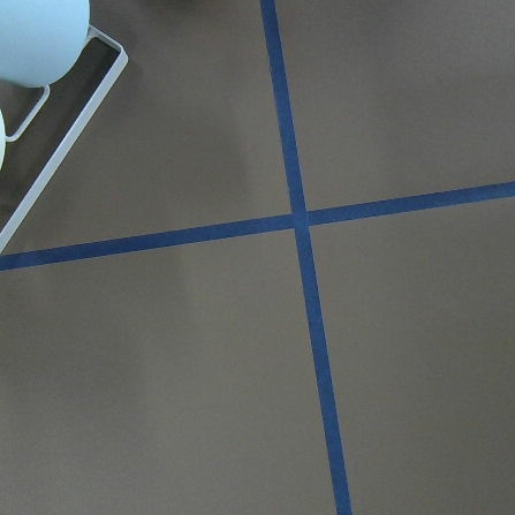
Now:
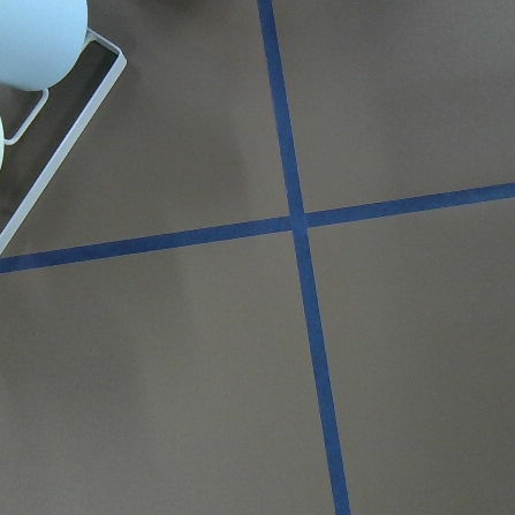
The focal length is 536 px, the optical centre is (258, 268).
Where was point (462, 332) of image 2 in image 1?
[464, 331]
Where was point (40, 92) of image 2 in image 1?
[42, 89]
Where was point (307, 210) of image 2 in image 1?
[309, 208]
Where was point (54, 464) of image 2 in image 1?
[55, 463]
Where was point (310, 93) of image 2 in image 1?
[312, 91]
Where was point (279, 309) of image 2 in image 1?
[280, 307]
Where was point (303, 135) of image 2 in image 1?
[305, 133]
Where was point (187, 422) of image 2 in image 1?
[188, 420]
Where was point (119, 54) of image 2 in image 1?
[120, 51]
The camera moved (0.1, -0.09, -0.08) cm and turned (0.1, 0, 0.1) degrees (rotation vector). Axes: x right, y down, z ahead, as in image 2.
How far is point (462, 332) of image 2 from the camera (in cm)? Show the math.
In image 1: (464, 331)
Lens distortion: small
With the camera's turn undone = (464, 331) rotated by (-0.1, 0, -0.1) degrees = (464, 332)
Parallax in x = 464 - 462 = 2 px, too small to triangulate
Depth by eye: about 35.5 cm
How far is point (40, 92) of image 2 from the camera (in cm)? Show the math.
In image 1: (42, 89)
Lens distortion: small
With the camera's turn undone = (42, 89) rotated by (-0.1, 0, -0.1) degrees = (42, 90)
Parallax in x = 42 - 40 = 2 px, too small to triangulate
Depth by eye: about 35.5 cm
